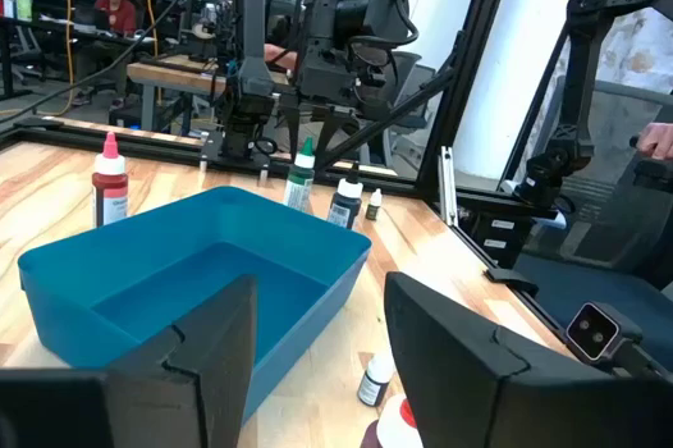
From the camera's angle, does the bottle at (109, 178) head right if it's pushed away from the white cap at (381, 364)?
No.
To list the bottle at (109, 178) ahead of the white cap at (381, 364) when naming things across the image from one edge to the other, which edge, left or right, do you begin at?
Left.
